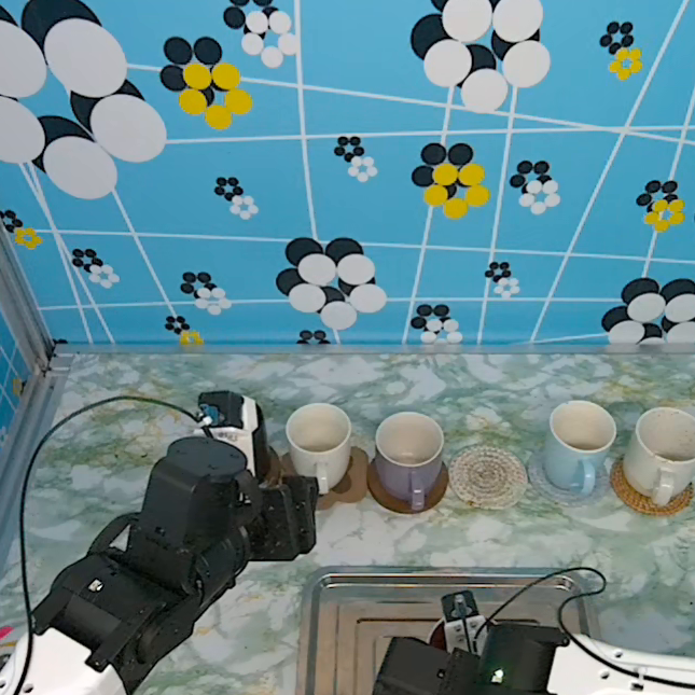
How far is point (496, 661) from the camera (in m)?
0.56
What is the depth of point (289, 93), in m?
0.96
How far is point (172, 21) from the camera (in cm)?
89.5
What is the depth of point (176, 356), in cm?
122.9
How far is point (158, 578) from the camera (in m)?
0.55
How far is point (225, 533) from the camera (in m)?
0.57
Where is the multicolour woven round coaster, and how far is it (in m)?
(484, 476), 1.073 m
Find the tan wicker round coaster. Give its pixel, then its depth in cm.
(621, 486), 106.3 cm
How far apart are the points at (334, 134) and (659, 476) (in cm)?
59.1
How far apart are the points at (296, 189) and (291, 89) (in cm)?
13.7
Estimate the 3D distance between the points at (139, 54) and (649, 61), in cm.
59.5
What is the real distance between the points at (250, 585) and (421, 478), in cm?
24.9
